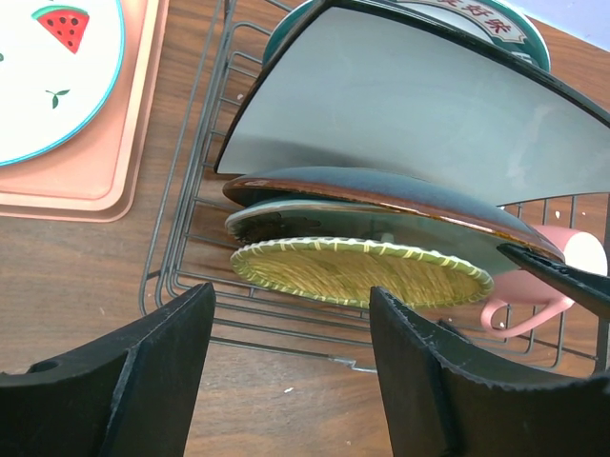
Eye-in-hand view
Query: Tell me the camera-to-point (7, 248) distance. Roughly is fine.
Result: 27cm
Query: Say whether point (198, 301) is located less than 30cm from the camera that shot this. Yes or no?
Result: Yes
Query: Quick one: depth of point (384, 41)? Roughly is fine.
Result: 14cm
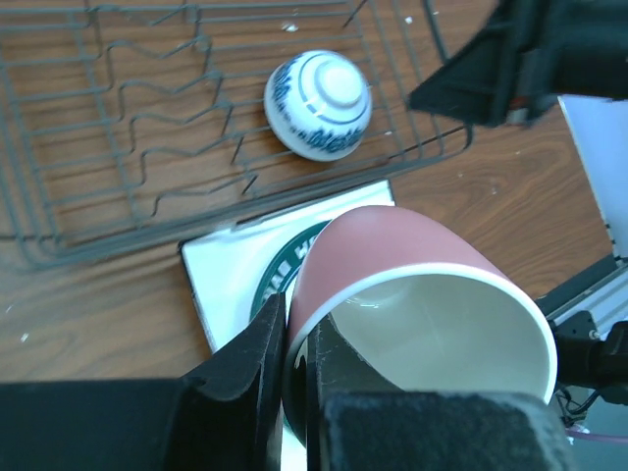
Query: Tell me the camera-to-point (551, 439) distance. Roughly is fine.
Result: 3cm
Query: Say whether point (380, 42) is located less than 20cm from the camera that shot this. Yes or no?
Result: No
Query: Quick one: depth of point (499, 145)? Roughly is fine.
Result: 57cm
